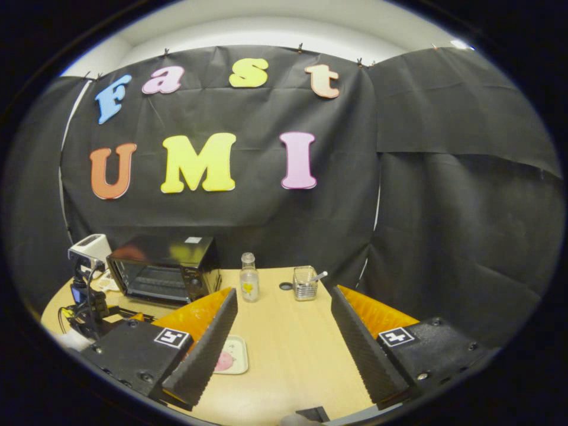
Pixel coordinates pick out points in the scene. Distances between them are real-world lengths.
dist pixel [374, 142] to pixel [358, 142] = 10.9cm
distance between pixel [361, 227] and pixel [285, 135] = 62.3cm
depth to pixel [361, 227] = 89.7cm
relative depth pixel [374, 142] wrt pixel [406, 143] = 19.8cm
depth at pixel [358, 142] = 85.2cm
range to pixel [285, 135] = 77.7cm
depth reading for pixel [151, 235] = 66.3cm
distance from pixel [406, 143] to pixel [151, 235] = 122.2cm
